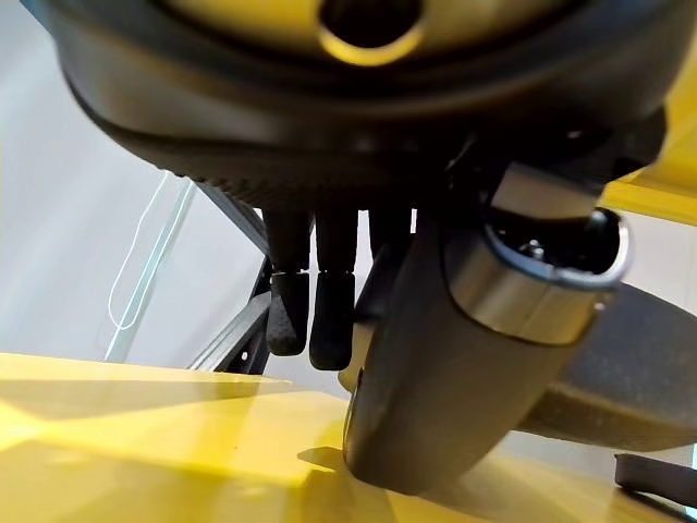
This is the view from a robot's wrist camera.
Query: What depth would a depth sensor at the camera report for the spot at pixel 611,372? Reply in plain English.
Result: 98mm, roughly.
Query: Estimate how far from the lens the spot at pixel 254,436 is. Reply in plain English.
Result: Close to 132mm.
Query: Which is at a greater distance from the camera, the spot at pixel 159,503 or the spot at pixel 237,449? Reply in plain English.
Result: It's the spot at pixel 237,449.
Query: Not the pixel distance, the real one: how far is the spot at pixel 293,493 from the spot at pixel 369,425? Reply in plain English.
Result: ~27mm
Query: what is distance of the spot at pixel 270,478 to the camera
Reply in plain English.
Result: Estimated at 96mm.
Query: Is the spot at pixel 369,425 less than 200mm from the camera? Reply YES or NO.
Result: YES
